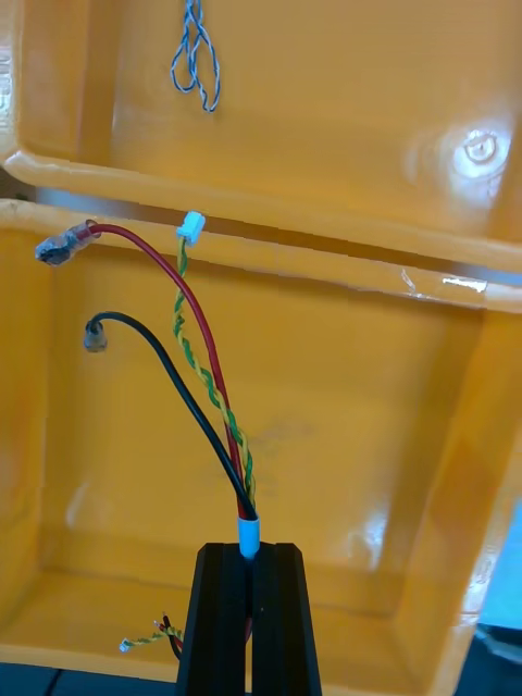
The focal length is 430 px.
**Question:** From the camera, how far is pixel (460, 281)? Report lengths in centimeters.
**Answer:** 23.0 centimeters

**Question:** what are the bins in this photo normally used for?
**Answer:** holding and sorting parts

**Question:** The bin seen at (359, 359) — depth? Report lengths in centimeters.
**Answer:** 30.8 centimeters

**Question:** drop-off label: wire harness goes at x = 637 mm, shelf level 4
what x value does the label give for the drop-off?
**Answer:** the label gives x as 637 mm.

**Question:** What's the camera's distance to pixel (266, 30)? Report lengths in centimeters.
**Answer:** 25.6 centimeters

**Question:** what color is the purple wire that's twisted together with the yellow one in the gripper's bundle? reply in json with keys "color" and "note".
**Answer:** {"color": "green", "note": "the wire twisted with the yellow one is green, not purple"}

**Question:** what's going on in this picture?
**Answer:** a black gripper is holding a bundle of colored wires over a bin, with another bin next to it.

